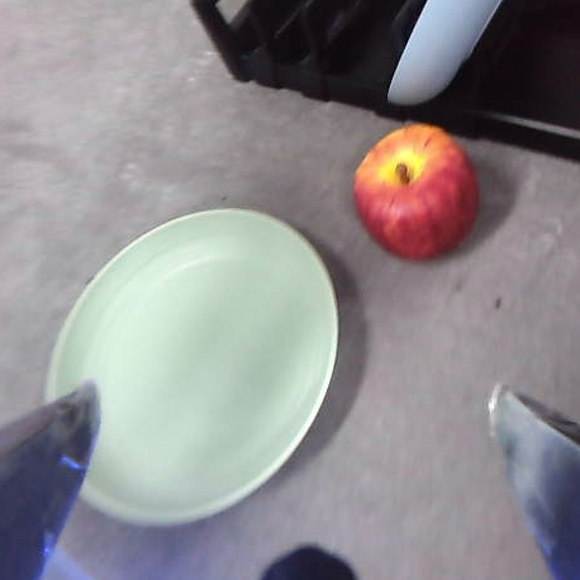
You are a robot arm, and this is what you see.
If something struck the apple on its right as seen in the photo, would the apple move toward the edge or the middle of the frame?
A. the middle
B. the edge
-> A
Should someone behind the camera, looking the same way, grab the apple with their left or right hand if they want to reach across their body?
A. right
B. left
-> B
